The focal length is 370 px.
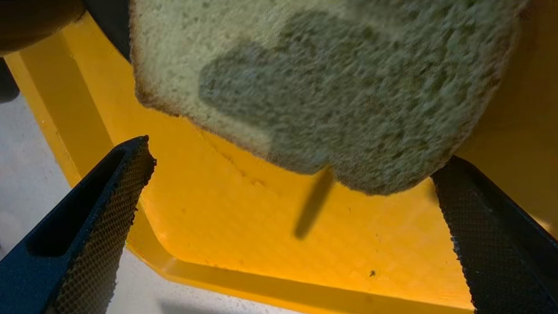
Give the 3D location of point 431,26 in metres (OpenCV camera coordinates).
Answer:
(0.037, -0.032, 0.095)

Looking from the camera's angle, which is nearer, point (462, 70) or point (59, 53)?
point (462, 70)

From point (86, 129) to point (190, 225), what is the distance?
0.325 feet

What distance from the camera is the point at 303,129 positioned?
0.125m

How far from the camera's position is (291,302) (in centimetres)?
20.6

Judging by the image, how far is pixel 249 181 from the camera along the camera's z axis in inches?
7.93

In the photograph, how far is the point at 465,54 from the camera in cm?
9.4

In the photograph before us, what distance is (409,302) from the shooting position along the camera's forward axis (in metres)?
0.176

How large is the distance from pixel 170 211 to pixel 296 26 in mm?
181

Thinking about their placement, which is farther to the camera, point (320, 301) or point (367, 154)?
point (320, 301)

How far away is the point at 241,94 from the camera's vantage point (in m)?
0.132

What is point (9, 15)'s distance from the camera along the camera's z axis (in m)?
0.173

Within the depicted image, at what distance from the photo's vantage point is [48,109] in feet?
0.779

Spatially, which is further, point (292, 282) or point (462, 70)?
point (292, 282)

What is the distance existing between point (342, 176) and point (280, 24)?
52mm

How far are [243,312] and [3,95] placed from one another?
10.79 inches

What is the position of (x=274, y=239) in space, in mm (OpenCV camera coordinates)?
(-3, 47, 209)

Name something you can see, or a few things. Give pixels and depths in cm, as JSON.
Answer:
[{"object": "bread", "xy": [330, 64], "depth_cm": 11.1}]
